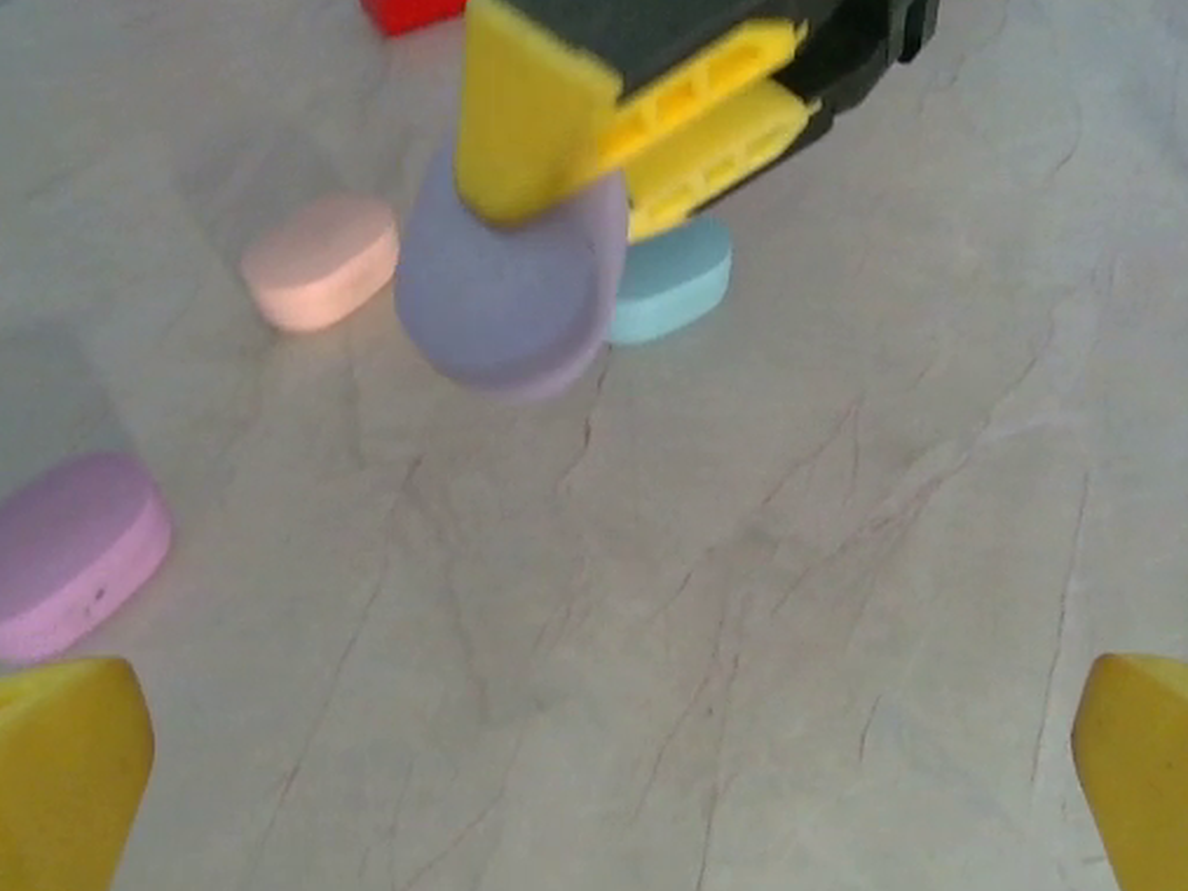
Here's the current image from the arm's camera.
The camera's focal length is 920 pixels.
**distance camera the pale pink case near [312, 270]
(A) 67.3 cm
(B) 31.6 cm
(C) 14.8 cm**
B

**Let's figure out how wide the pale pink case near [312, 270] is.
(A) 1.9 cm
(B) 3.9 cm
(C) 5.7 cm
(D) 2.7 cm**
C

